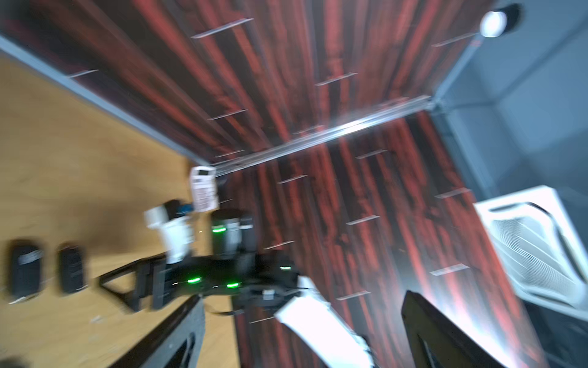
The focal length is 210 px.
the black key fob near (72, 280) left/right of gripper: left
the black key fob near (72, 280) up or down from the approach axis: down
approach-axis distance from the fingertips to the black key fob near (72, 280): 16 centimeters
